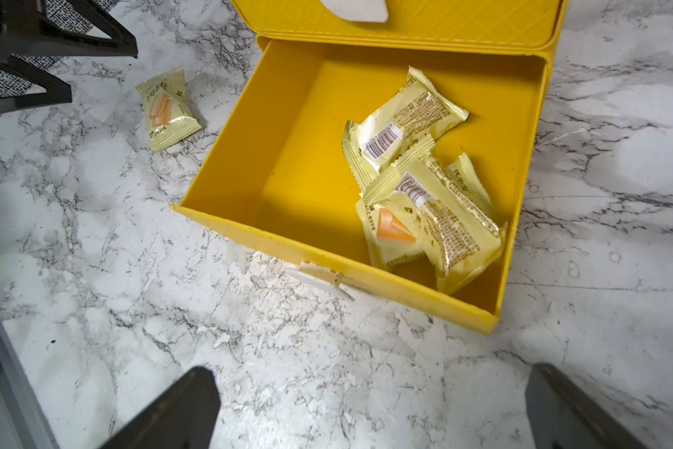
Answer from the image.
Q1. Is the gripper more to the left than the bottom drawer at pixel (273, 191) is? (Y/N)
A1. N

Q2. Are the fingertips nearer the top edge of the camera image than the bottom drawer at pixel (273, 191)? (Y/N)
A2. N.

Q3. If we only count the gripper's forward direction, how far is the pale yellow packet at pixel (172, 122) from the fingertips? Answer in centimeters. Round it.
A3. 25 cm more.

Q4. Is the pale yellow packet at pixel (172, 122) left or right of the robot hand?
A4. Pretty sure it's left.

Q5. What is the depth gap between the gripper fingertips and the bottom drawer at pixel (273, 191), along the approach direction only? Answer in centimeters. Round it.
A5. Approx. 17 cm.

